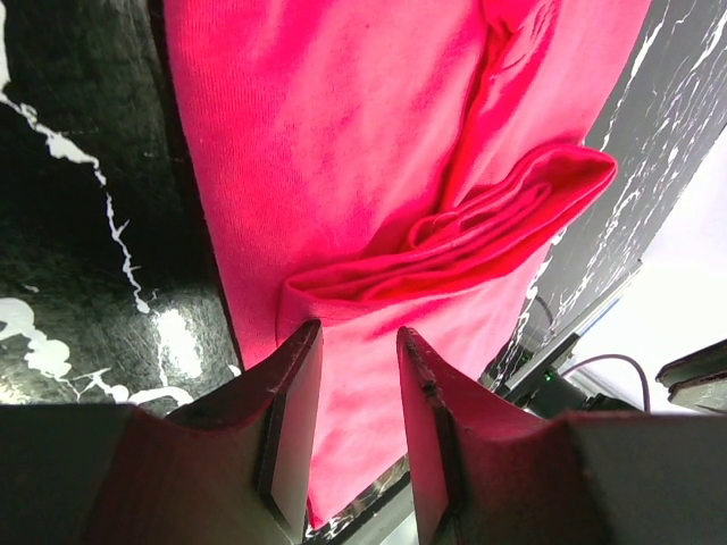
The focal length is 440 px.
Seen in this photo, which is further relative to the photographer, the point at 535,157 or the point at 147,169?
the point at 535,157

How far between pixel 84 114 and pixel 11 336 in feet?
0.171

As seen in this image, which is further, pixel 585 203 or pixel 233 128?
pixel 585 203

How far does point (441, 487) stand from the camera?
66mm

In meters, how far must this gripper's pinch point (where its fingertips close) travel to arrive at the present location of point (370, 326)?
0.025

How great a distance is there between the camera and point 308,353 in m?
0.111

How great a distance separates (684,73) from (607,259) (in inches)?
9.11

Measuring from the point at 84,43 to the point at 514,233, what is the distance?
0.546ft

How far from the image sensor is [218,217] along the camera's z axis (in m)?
0.110

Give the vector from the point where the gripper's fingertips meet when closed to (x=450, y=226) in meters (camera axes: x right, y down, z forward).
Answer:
(0.035, -0.039, 0.025)

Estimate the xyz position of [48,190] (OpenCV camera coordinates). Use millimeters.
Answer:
(-61, -17, 85)

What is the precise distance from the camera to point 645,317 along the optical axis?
2.571 ft

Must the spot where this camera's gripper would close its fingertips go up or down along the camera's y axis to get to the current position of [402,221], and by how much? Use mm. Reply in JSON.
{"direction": "up", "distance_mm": 39}

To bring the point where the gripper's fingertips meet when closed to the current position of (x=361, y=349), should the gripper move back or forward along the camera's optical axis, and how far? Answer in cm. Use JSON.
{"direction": "forward", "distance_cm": 3.2}

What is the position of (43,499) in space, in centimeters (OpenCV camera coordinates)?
(-2.1, 1.5, 2.9)

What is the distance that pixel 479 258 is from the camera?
0.185 metres

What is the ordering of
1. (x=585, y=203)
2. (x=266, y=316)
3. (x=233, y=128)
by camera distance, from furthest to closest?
(x=585, y=203) > (x=266, y=316) > (x=233, y=128)

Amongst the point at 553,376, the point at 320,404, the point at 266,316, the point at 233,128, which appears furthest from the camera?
the point at 553,376

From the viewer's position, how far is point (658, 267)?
718 mm

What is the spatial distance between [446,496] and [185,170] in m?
0.087

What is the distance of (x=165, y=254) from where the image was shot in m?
0.111

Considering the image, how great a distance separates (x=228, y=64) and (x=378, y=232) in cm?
7.8

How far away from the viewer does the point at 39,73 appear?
0.074 metres

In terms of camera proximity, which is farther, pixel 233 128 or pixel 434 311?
pixel 434 311

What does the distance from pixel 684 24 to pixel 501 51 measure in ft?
0.673

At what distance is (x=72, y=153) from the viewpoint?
0.276 ft

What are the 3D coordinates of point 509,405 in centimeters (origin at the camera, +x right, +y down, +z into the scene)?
(2.6, 2.4, 8.1)
